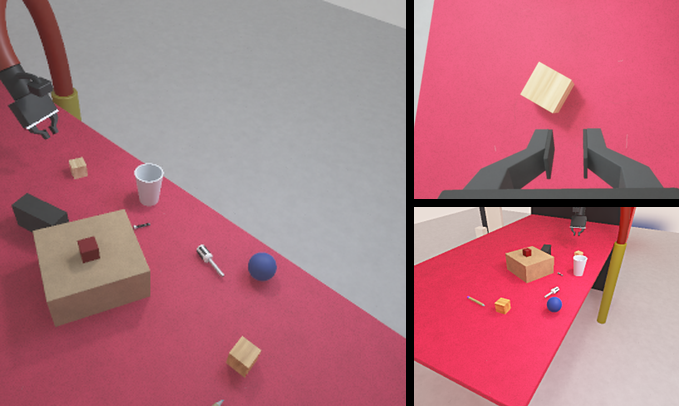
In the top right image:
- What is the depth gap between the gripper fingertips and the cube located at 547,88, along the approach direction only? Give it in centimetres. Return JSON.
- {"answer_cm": 9.9}
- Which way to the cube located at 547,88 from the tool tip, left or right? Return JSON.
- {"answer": "left"}
